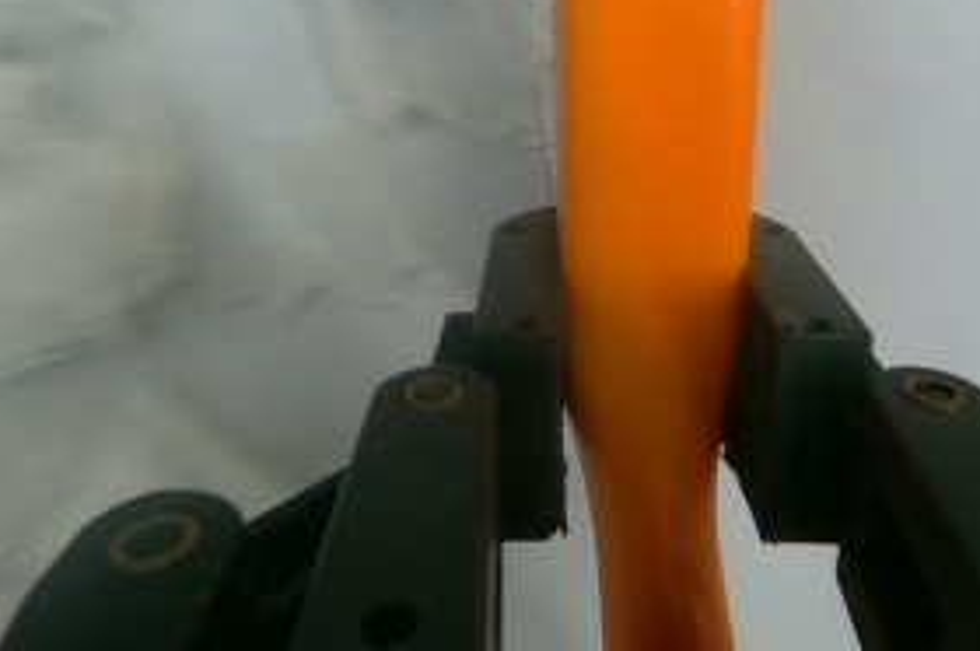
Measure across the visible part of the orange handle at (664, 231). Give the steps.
Physical span ~ 2.1 cm
Edge pixels: (561, 231), (747, 231)
Span in pixels = 747 - 561 = 186 px
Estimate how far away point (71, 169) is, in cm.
16.4
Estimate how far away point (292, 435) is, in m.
0.168
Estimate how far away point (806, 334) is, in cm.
7.5
